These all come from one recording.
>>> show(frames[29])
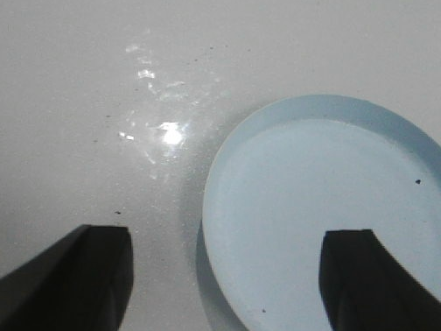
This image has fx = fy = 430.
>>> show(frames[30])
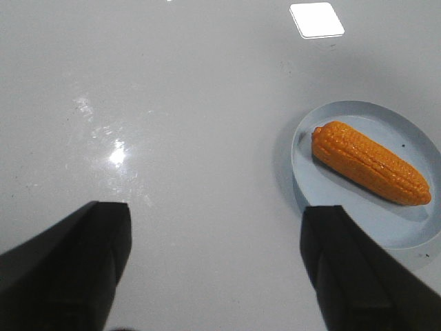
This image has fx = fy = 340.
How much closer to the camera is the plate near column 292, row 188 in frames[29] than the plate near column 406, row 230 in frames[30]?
7.0 cm
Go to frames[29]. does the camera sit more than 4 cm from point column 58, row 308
yes
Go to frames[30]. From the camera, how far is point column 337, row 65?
48.3 cm
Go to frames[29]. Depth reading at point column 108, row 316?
9.1 cm
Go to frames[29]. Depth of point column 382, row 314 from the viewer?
8.1 cm
